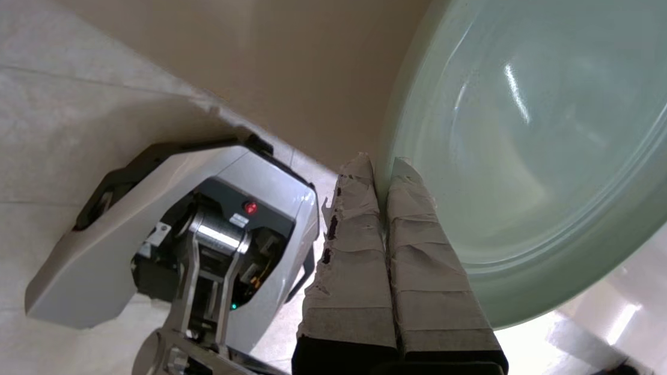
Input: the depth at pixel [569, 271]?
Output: About 19.8 cm.
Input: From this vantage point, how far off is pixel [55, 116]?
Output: 95.9 cm.
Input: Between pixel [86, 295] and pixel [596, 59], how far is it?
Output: ~106.3 cm
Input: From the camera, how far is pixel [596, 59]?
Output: 16.4 cm or so.
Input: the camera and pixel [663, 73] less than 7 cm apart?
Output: no
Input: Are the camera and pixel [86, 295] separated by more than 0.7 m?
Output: yes
